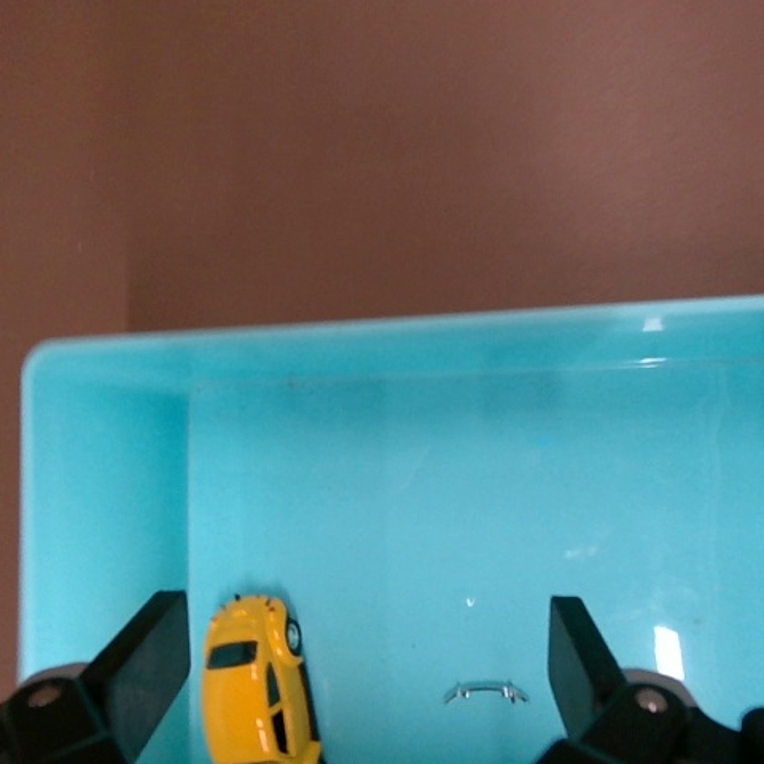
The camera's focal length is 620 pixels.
With the gripper as reference, the turquoise bin near <457, 328> sits to the right.
Relative to the jaws and in their own frame, the yellow beetle car near <260, 688> is two inches left, four inches down and four inches forward.
The forward offset of the turquoise bin near <457, 328> from the gripper's fingertips along the tool axis is three inches.
